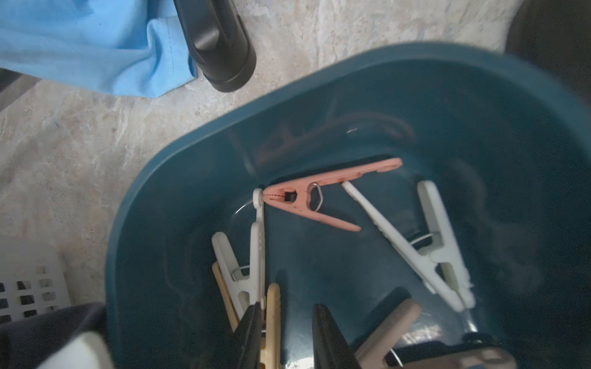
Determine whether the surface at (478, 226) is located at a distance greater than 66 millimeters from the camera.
Yes
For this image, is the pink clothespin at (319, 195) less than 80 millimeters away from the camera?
No
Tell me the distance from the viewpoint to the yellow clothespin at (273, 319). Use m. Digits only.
0.118
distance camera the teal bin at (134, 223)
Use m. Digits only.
0.091
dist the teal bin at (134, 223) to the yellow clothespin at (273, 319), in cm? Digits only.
8.5
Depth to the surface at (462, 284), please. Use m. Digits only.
0.091
